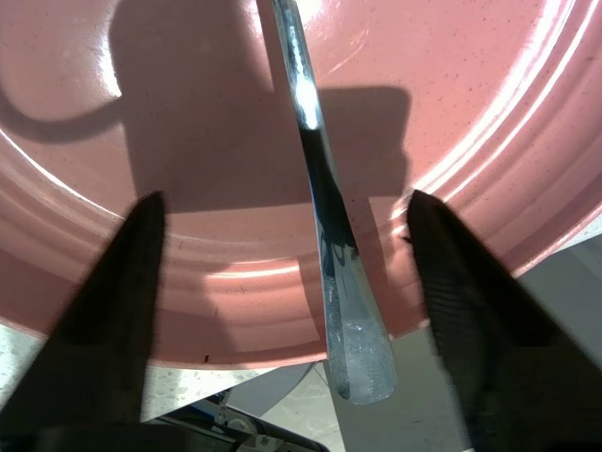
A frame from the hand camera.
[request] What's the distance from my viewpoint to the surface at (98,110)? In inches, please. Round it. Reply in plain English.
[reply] In camera coordinates, the surface at (98,110) has a depth of 4 in.
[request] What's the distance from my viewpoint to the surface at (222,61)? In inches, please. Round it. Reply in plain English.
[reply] In camera coordinates, the surface at (222,61) has a depth of 4 in.
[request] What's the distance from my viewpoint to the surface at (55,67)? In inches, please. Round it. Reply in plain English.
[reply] In camera coordinates, the surface at (55,67) has a depth of 4 in.
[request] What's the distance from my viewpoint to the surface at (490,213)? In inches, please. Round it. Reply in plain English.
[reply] In camera coordinates, the surface at (490,213) has a depth of 5 in.
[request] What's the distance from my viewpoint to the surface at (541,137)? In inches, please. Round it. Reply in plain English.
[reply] In camera coordinates, the surface at (541,137) has a depth of 5 in.
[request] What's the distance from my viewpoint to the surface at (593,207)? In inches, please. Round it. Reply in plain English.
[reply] In camera coordinates, the surface at (593,207) has a depth of 5 in.
